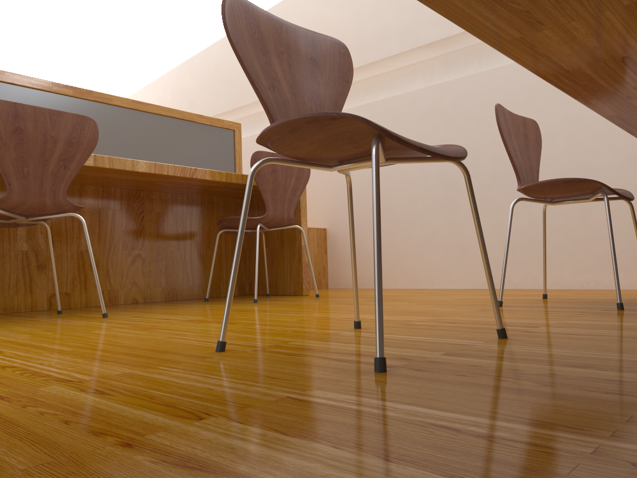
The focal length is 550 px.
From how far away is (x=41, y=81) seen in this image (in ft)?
8.04

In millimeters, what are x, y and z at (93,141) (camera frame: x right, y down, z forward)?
(-773, -334, 1895)

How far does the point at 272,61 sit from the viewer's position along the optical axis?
1.13m

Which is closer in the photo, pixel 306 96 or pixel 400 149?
pixel 400 149

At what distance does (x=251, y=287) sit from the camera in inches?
126

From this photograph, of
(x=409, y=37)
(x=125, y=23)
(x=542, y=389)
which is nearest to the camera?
(x=542, y=389)

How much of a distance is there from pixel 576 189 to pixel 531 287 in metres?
1.25

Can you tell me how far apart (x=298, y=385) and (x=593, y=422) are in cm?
34

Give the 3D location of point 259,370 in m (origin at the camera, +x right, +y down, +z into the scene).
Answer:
(-0.09, 0.19, 0.82)

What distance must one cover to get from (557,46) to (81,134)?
149cm

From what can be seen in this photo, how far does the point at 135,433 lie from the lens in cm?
51

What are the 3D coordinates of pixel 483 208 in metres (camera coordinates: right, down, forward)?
(0.91, -0.17, 3.06)

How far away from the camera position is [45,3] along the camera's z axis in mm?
6027

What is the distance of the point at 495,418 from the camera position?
53 centimetres

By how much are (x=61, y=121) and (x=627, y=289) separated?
2.48 m

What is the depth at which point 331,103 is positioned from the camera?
4.09 ft

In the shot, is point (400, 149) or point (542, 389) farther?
point (400, 149)

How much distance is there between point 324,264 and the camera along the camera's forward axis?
12.4 ft

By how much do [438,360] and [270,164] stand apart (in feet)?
5.96

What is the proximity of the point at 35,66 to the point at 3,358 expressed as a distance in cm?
787

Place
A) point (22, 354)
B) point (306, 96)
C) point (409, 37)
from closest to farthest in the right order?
1. point (22, 354)
2. point (306, 96)
3. point (409, 37)

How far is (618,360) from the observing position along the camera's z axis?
81 cm

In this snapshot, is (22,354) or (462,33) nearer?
(22,354)
